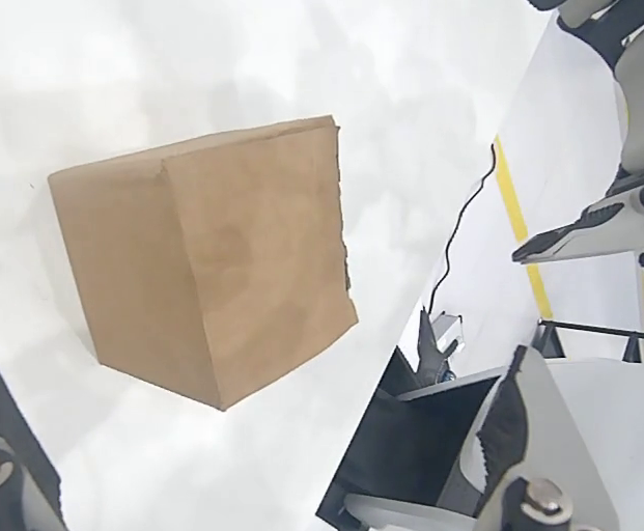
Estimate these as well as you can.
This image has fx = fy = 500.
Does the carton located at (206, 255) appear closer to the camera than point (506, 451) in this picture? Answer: no
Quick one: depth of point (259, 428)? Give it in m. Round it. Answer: It's roughly 0.29 m from the lens.
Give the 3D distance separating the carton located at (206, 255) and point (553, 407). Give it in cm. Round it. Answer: ~10 cm
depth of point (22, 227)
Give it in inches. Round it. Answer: Around 7 in.
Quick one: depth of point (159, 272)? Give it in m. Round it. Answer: Close to 0.15 m.
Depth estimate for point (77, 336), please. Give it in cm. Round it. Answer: I'd estimate 19 cm.
